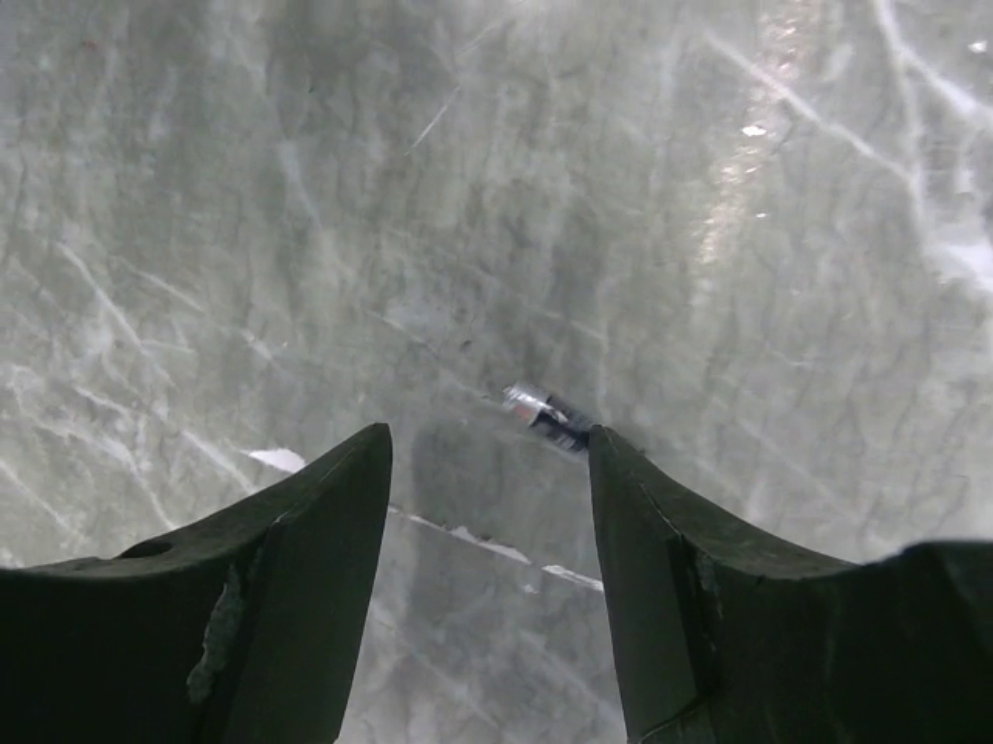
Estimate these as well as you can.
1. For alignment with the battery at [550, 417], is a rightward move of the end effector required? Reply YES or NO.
YES
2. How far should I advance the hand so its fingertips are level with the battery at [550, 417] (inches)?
0.5 in
